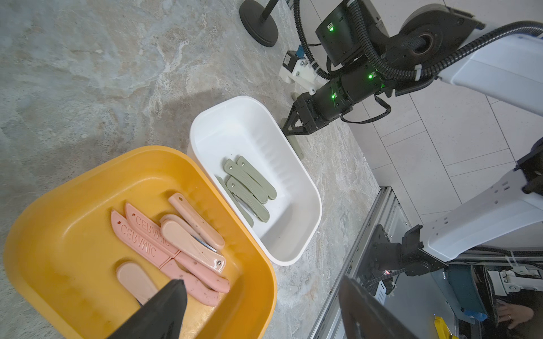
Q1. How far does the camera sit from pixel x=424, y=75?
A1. The camera is separated from pixel x=424, y=75 by 0.233m.

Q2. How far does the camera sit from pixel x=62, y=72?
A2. The camera is separated from pixel x=62, y=72 by 0.227m.

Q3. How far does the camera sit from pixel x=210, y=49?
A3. The camera is separated from pixel x=210, y=49 by 0.373m.

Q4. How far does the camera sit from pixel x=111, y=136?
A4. The camera is separated from pixel x=111, y=136 by 0.239m.

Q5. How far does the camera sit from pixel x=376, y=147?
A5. The camera is separated from pixel x=376, y=147 by 0.666m.

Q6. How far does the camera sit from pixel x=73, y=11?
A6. The camera is separated from pixel x=73, y=11 by 0.252m.

